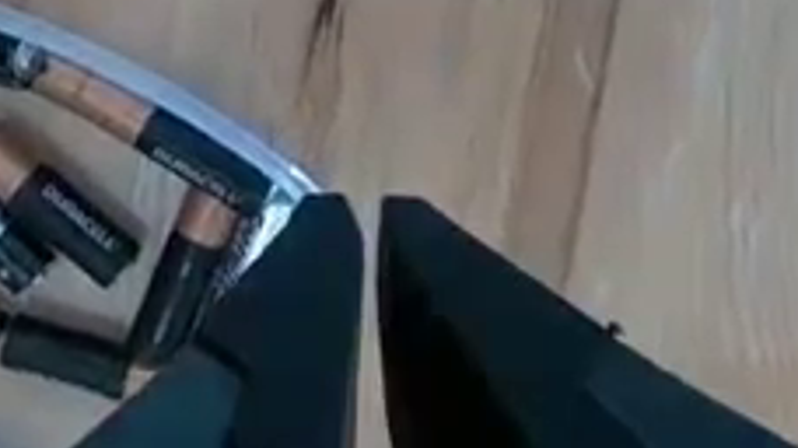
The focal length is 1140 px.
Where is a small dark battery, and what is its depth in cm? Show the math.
Pixel: (197, 246)
Edge pixels: (148, 364), (217, 200)
Apparent size = √((217 − 148)² + (364 − 200)²) = 178 px
True size ≈ 4.2 cm
Depth = focal length × true size / apparent size = 1140 × 4.2 / 178 = 26.9 cm
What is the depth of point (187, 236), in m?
0.264
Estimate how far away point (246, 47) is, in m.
0.274
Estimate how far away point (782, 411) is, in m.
0.270
